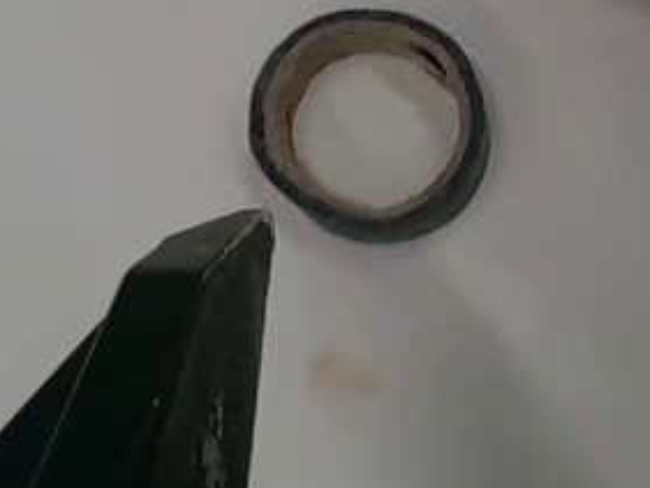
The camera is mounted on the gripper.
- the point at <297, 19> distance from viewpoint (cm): 17.5
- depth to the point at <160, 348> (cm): 7.1
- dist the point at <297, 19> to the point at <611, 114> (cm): 6.3
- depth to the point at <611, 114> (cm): 15.7
